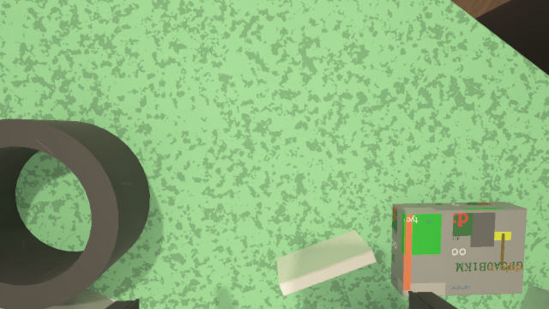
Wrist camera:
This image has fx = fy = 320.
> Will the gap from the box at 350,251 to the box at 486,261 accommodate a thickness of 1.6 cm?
Yes.
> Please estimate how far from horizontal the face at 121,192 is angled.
90 deg.
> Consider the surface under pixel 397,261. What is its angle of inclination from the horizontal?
90 deg.
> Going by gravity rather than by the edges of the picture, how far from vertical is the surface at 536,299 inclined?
0 deg.
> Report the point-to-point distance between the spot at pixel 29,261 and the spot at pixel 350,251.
19.9 cm.
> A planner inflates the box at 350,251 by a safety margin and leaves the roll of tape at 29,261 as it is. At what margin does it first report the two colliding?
9.4 cm.
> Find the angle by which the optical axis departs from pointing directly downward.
5 deg.
